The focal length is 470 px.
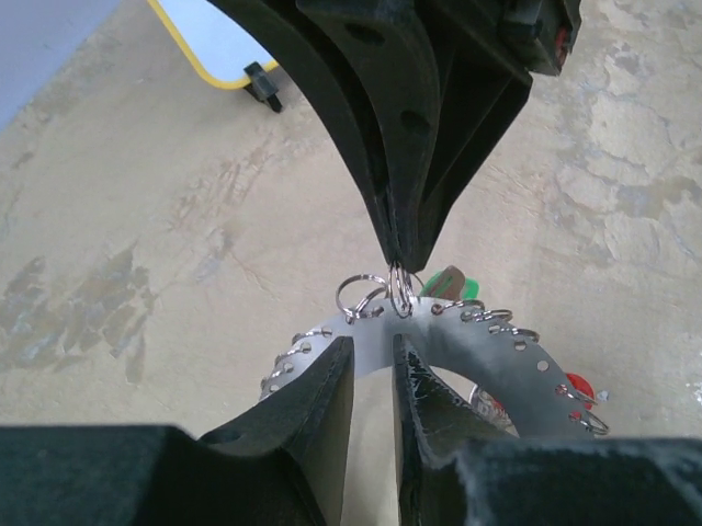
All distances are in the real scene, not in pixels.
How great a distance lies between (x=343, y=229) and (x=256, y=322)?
83 millimetres

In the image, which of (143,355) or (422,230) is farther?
(143,355)

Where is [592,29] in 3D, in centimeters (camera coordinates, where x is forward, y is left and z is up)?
(35.3, -19.1, 18.5)

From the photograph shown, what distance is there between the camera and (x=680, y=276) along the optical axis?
0.233 m

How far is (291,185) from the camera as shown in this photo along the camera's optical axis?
0.360m

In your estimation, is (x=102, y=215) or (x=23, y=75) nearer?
(x=102, y=215)

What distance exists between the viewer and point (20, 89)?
0.588 m

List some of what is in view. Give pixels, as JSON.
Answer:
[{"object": "keyring", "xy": [501, 316]}]

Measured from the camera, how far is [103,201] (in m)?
0.417

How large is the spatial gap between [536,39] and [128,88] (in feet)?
1.641

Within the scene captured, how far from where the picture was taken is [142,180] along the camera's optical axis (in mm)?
417

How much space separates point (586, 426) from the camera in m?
0.147

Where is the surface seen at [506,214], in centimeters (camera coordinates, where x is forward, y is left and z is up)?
(28.7, -9.7, 3.1)

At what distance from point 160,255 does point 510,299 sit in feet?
0.825

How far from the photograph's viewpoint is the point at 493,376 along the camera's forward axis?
16.4 cm

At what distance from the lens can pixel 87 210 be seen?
0.417m

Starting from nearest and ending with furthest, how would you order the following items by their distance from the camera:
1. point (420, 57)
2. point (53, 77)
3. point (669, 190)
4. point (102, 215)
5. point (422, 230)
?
point (420, 57) < point (422, 230) < point (669, 190) < point (102, 215) < point (53, 77)

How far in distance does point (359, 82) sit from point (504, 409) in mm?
117
